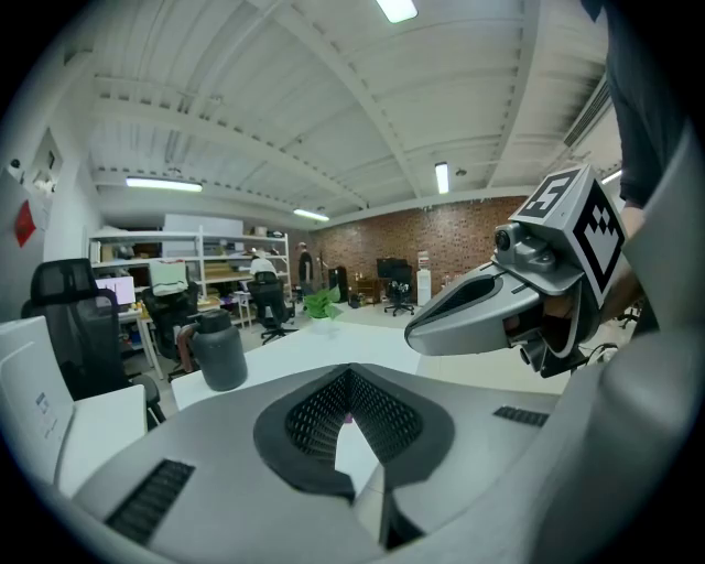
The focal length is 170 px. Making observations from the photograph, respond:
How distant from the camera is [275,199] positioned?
3.776m

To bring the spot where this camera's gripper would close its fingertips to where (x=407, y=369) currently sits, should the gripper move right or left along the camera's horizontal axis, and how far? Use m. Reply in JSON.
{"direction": "right", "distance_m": 0.161}

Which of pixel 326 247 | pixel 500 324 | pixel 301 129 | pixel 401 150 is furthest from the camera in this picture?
pixel 326 247

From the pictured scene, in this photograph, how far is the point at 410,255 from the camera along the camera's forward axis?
4.203m

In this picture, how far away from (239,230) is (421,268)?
4.919 metres

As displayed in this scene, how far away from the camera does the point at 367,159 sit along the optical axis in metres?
2.586

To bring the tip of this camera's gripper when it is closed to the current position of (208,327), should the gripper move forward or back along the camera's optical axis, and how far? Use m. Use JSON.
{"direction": "forward", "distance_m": 0.238}

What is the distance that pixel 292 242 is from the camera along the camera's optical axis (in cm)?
523.5

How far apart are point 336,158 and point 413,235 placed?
105.51 inches

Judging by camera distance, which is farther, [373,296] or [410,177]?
[373,296]

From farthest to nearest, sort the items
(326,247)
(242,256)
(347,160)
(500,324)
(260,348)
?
(326,247), (242,256), (347,160), (260,348), (500,324)

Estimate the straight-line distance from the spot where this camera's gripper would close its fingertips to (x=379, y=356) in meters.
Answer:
0.488

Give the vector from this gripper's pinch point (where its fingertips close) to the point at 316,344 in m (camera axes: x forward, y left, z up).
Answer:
(0.553, 0.147, -0.224)

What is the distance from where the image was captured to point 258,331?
2784mm

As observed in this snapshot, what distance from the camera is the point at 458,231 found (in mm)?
3591

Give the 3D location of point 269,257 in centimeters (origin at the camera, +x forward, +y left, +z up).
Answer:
(347.5, 179.3, 47.4)

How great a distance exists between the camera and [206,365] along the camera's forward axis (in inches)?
13.04

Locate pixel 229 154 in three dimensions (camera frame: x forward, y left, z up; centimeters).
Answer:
(186.4, 184.9, 190.9)

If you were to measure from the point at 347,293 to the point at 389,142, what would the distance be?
4.125m

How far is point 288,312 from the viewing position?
90.54 inches

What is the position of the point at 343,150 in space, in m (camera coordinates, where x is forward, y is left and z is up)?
(2.301, 0.109, 2.080)

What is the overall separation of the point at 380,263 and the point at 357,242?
1199mm

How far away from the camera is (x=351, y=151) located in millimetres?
2349

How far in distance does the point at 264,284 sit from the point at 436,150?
3.417 metres

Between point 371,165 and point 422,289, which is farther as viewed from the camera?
point 422,289

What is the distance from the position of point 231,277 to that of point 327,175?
2779 mm
